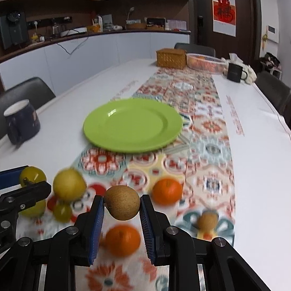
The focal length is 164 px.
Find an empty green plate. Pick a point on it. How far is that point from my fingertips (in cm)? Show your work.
Where the fingertips would meet: pixel (123, 200), depth ≈ 12.9 cm
Empty green plate: pixel (133, 125), depth ≈ 35.9 cm
Ahead = object depth - fingertip depth = 35.9 - 12.9 = 23.0 cm
Right of the fingertips ≈ 2.5 cm
Down from the fingertips ≈ -10.5 cm
Total distance = sqrt(ahead^2 + right^2 + down^2) = sqrt(23.0^2 + 2.5^2 + (-10.5)^2) = 25.4 cm
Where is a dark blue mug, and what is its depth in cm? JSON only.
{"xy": [23, 123], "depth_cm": 33.6}
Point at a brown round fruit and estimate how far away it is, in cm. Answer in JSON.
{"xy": [122, 203], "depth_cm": 10.3}
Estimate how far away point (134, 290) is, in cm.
13.6
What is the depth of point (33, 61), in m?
0.842
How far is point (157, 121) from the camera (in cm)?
36.4
